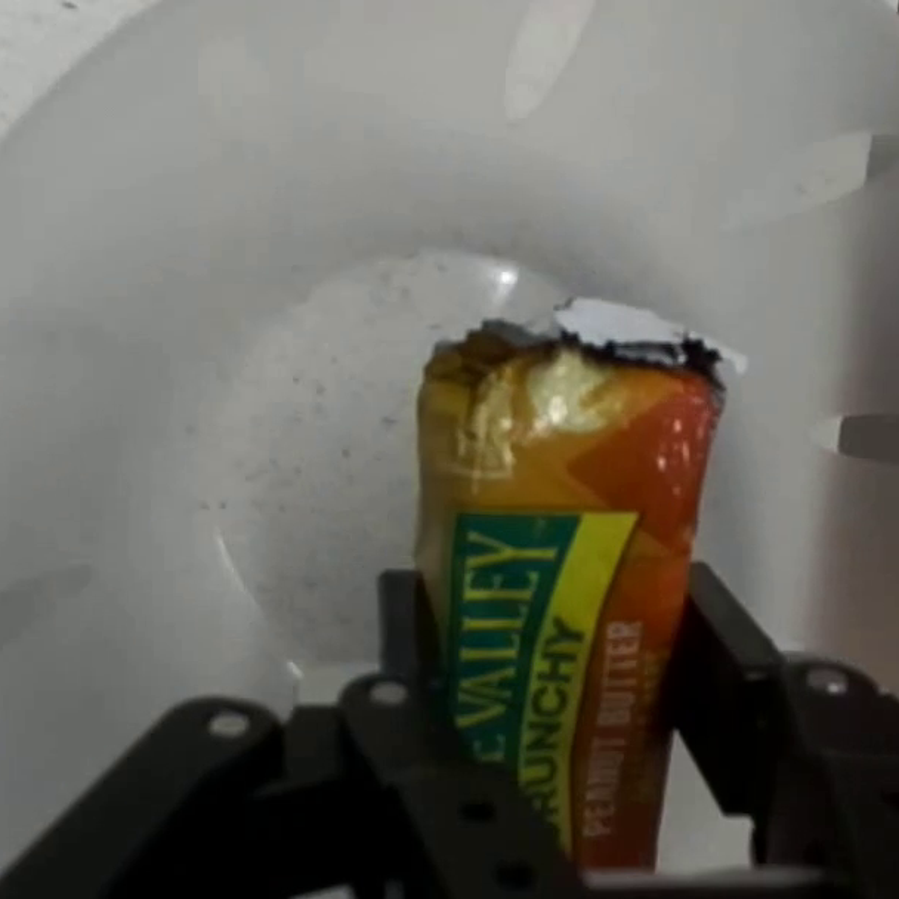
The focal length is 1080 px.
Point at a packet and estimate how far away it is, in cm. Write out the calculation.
Location: (567, 423)
Edge pixels: (421, 571), (681, 610)
Span in pixels = sqrt((681 - 421)^2 + (610 - 571)^2) = 263 px
Real span: about 3.5 cm
Depth = focal length * real span / span in pixels = 1080 * 3.5 / 263 = 14.4 cm
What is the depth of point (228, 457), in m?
0.253
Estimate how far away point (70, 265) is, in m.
0.197
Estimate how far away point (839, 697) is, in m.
0.123
